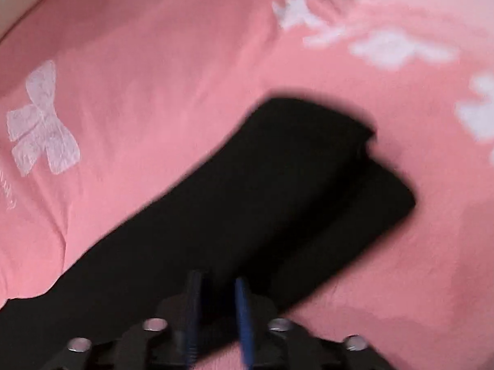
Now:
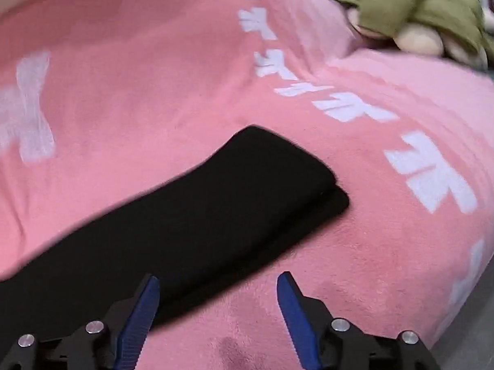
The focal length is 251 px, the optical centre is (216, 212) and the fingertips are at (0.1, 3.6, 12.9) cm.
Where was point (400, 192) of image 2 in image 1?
[485, 173]
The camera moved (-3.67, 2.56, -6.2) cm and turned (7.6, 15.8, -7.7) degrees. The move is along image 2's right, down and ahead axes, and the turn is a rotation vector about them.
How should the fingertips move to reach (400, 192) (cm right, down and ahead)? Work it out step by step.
In image 1: (485, 173)
Lens distortion: large, but it has little effect on this depth
With the camera's turn undone = (485, 173) rotated by (-7.6, -15.8, 7.7) degrees = (368, 236)
Parallax in y = 236 - 192 = 44 px
Pixels from centre = 236 - 212 = 24 px
Depth = (focal length · move down - pixels from centre · move ahead) / parallax = (251 · 2.56 - 24 · (-6.2)) / 44 = (642.56 - (-148.8)) / 44 = 791.36 / 44 = 18.0 cm
Right of the camera ≈ 16.5 cm
Down from the camera ≈ -1.8 cm
Offset = (right, down, depth) - fingertips = (16.5, -1.8, 18.0) - (0.1, 3.6, 12.9) = (16.4, -5.4, 5.1) cm
Between the fingers? no
